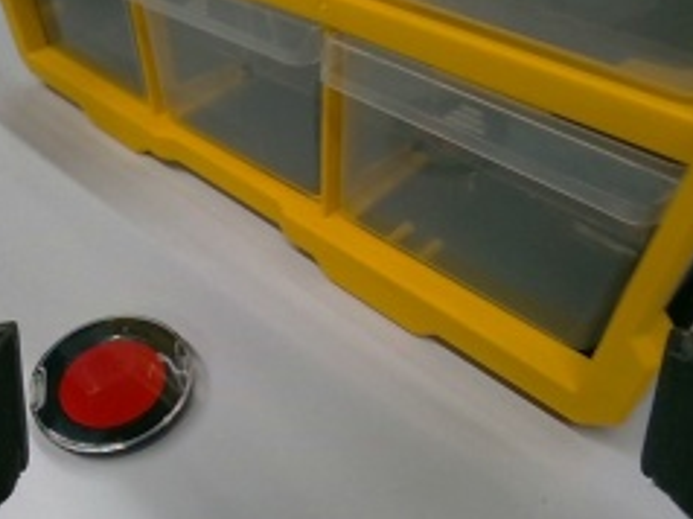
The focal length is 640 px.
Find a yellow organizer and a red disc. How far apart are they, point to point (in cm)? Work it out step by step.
Yellow organizer: pixel (499, 144), depth ≈ 18.4 cm
Red disc: pixel (109, 389), depth ≈ 23.9 cm
Difference across the image ≈ 15.0 cm
Depth difference = 23.9 - 18.4 = 5.5 cm
Distance = √(difference across the image² + depth difference²) = √(15.0² + 5.5²) = 16.0 cm
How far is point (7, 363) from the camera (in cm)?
8.3
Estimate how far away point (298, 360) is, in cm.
25.3
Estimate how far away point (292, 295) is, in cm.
27.7
